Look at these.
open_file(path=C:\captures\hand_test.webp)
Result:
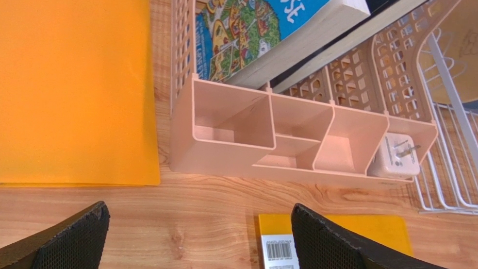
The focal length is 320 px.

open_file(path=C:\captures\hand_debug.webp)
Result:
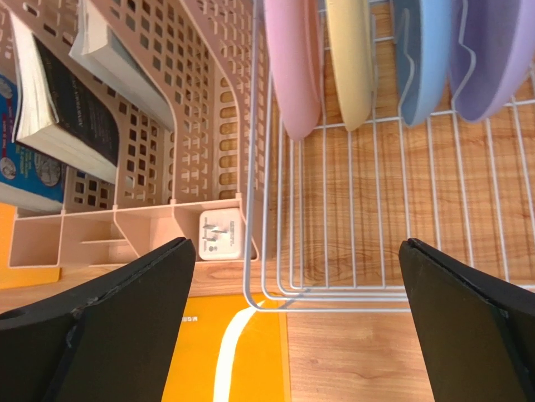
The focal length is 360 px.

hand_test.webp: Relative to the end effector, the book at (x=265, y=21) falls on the right.
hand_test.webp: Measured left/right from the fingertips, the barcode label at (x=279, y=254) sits 87 mm right.
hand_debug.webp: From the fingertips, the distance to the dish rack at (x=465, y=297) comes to 74 mm.
